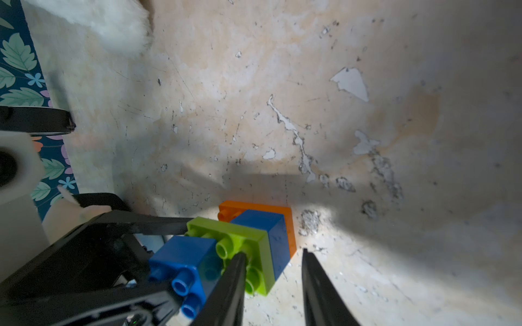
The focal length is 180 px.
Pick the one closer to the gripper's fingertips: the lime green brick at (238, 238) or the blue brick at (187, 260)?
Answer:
the lime green brick
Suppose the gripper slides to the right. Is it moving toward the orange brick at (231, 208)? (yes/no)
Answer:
no
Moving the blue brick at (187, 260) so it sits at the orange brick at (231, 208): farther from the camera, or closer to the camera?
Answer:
farther
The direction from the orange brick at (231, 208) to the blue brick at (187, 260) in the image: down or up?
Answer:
down
